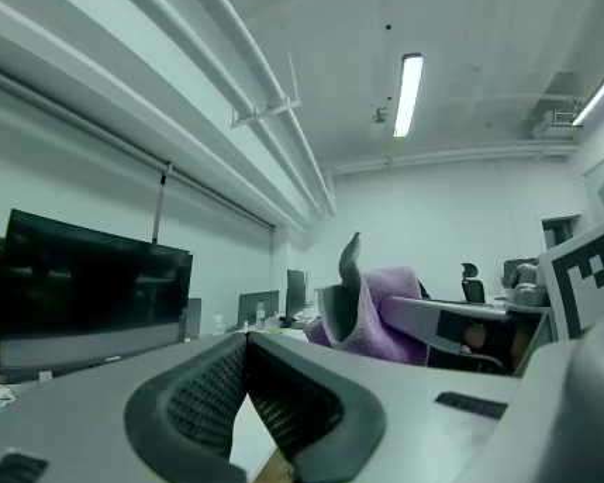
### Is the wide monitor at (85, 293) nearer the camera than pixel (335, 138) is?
yep

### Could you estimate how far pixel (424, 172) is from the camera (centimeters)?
354.7 cm

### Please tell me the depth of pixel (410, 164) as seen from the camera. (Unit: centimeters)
340.8 cm

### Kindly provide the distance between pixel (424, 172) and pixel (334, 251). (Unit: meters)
2.093 m

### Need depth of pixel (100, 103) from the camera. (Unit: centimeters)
53.9 cm

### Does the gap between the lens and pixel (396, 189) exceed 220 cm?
yep

